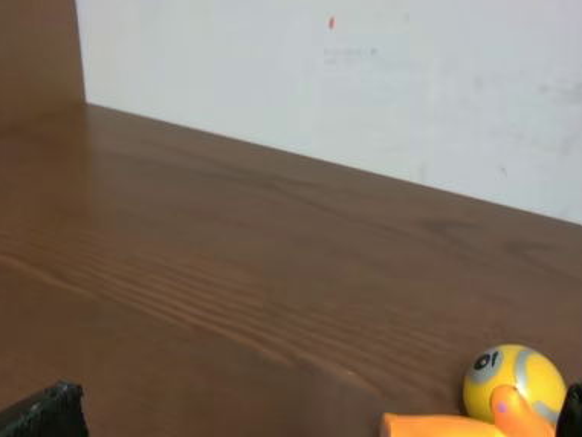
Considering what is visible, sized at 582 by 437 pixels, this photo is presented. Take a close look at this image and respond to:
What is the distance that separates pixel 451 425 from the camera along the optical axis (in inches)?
8.74

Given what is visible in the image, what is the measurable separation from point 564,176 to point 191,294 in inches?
16.82

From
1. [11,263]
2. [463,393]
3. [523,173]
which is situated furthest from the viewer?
[523,173]

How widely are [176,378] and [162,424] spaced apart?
35mm

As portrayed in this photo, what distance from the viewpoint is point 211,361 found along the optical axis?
33.0cm

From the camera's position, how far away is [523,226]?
0.54m

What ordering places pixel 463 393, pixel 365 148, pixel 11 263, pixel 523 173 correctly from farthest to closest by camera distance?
pixel 365 148
pixel 523 173
pixel 11 263
pixel 463 393

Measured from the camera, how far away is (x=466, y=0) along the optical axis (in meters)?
0.51

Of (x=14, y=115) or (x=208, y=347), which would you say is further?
(x=14, y=115)

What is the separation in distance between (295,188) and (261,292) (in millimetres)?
192

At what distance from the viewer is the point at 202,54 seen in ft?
2.10

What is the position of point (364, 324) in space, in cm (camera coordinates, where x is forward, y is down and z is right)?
(37.6, 8.2, 5.7)

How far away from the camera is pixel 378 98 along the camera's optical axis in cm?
58.3

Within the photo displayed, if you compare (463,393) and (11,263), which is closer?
(463,393)

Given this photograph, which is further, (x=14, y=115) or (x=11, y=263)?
(x=14, y=115)

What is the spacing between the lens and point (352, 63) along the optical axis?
577 millimetres

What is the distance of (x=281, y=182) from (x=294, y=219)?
8.4cm

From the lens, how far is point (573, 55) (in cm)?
49.2

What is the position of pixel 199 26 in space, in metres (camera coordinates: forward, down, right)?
(0.628, -0.237, -0.113)

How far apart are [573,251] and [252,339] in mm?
362

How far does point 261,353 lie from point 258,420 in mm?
55

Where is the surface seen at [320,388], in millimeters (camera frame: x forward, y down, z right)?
(317, 110, 19)

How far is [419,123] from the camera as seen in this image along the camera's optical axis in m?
0.58
